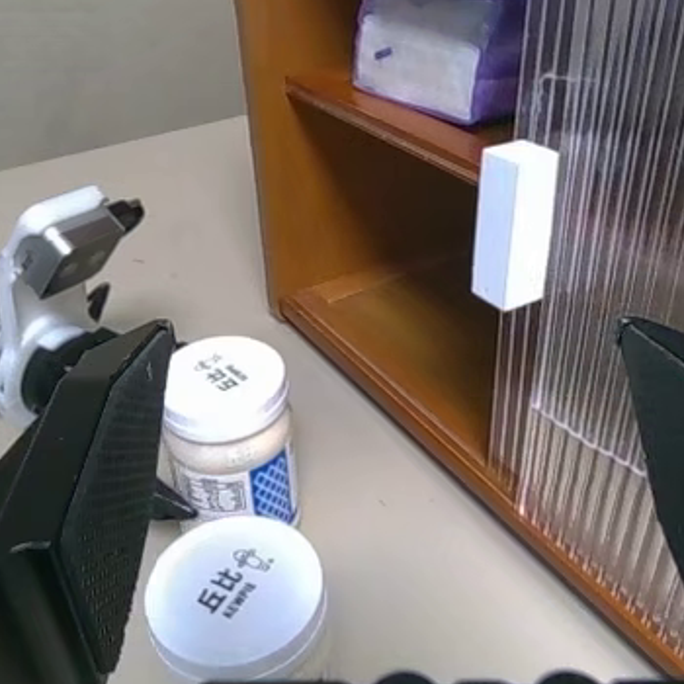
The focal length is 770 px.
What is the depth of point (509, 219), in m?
0.239
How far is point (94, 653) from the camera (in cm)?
7.6
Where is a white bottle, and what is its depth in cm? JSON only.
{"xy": [237, 587], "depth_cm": 21.4}
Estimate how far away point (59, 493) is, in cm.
7.2
